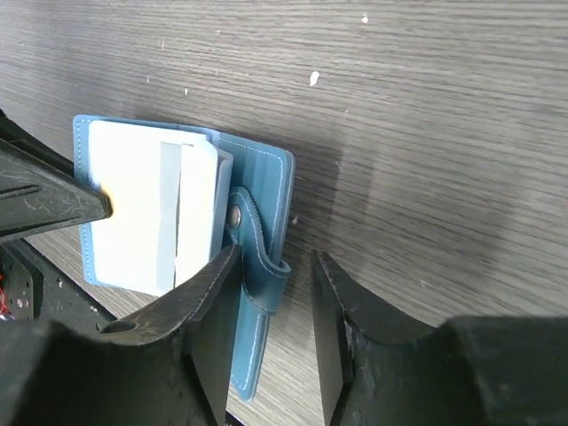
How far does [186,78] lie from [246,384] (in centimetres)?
15.5

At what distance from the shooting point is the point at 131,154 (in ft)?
0.623

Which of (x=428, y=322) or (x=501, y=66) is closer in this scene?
(x=501, y=66)

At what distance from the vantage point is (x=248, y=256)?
5.96 inches

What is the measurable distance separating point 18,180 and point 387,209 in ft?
0.596

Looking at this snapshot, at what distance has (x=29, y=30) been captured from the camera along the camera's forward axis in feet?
0.993

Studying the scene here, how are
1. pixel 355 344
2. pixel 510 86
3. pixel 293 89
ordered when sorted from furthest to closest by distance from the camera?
pixel 293 89 → pixel 510 86 → pixel 355 344

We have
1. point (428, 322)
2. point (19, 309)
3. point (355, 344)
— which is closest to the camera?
point (355, 344)

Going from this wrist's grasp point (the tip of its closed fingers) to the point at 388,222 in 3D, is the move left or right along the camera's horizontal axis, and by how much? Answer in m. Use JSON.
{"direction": "right", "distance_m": 0.045}

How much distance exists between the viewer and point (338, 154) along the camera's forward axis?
0.519ft

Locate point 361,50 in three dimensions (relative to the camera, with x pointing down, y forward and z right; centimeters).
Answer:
(-6.2, 14.6, 3.0)

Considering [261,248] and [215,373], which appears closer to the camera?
[215,373]

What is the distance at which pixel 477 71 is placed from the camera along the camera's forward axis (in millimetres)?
125

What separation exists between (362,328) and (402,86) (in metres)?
0.100

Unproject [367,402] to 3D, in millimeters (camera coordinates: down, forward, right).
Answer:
(31, 63, 14)

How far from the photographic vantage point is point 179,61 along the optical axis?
20.5 centimetres

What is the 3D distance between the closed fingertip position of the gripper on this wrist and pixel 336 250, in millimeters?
32

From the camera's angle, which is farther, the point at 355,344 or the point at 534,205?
the point at 534,205

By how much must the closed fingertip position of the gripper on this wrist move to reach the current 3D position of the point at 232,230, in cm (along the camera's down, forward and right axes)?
(-1.0, 1.3, -1.7)

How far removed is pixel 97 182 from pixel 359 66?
0.479 ft

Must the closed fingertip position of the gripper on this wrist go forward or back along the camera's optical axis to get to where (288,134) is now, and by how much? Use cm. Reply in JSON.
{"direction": "forward", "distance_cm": 2.2}

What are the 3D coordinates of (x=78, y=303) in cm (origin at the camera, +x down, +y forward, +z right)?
(7.6, 31.7, -17.2)

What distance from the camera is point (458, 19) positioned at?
4.94 inches

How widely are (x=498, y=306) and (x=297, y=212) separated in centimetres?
8.6

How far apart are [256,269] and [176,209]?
6.6cm

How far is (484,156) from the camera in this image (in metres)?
0.127

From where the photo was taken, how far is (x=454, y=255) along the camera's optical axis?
0.448ft
